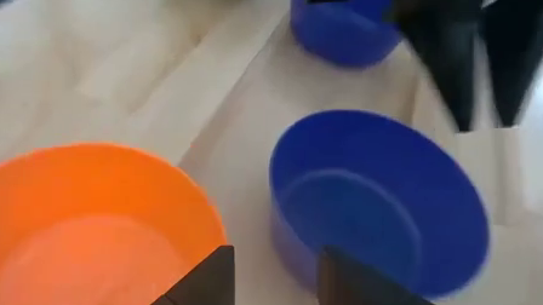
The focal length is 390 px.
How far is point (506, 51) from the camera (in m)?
0.202
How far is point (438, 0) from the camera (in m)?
0.191
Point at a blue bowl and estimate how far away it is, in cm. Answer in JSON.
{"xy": [376, 197], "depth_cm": 25.4}
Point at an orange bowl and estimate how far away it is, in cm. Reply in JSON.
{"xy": [83, 226], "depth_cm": 20.3}
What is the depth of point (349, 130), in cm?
24.2
